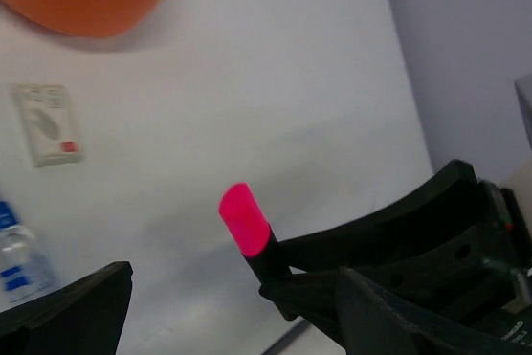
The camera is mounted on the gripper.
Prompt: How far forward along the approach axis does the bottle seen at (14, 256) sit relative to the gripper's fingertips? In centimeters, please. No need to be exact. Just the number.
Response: 5

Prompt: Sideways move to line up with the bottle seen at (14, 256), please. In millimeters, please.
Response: left: 137

